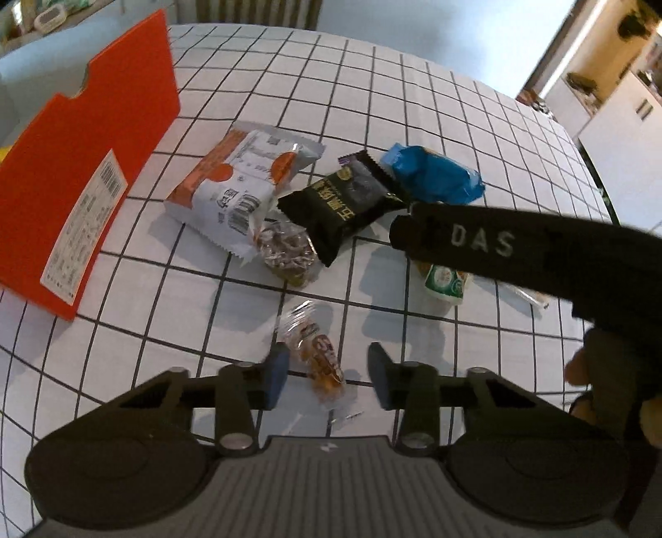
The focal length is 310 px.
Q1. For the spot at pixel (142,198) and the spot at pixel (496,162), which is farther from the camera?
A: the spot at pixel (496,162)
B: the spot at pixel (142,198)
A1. A: the spot at pixel (496,162)

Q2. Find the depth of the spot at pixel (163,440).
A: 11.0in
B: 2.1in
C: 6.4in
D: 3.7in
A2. B: 2.1in

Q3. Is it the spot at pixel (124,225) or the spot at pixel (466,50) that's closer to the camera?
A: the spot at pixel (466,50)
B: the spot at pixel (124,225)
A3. B: the spot at pixel (124,225)

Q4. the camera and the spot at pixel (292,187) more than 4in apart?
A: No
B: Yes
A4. B: Yes

